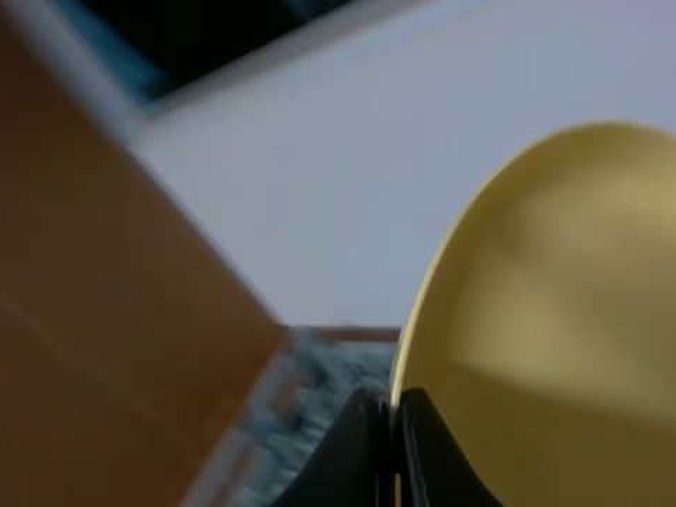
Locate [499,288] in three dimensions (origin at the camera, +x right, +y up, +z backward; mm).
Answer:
(52, -11, -142)

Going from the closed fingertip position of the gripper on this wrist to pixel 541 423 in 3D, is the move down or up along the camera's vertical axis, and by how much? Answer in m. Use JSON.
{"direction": "down", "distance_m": 0.018}

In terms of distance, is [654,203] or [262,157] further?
[262,157]

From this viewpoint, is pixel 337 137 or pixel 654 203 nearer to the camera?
pixel 654 203

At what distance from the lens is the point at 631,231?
0.155 meters

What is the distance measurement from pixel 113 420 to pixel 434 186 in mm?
449

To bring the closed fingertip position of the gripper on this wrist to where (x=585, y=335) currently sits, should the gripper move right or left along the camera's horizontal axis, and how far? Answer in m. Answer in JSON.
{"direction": "right", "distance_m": 0.074}

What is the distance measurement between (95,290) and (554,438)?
0.533 m

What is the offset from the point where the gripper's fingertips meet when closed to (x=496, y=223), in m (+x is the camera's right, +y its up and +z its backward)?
(0.043, 0.044, -0.049)

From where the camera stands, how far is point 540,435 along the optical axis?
133 mm

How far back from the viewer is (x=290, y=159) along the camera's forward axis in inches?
19.27

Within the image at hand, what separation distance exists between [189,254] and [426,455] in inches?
23.87

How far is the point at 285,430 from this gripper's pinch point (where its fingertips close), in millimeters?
446

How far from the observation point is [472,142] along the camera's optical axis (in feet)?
1.253

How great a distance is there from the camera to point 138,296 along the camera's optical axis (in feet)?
1.901

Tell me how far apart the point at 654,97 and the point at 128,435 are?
625mm

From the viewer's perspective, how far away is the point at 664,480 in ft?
0.454

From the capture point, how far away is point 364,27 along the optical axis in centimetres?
37.6

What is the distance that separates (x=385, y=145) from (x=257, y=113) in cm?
13.8

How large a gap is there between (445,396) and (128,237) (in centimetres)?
53.2

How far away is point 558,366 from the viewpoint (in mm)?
141

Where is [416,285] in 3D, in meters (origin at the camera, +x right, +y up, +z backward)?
(0.093, -0.037, -0.533)

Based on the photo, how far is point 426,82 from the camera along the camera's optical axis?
367mm

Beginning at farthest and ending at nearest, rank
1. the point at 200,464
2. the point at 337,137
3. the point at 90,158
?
the point at 200,464 > the point at 90,158 > the point at 337,137

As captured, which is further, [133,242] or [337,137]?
[133,242]

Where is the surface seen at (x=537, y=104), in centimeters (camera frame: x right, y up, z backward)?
(15.3, 11.4, -33.7)

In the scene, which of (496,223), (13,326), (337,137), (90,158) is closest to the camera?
(496,223)
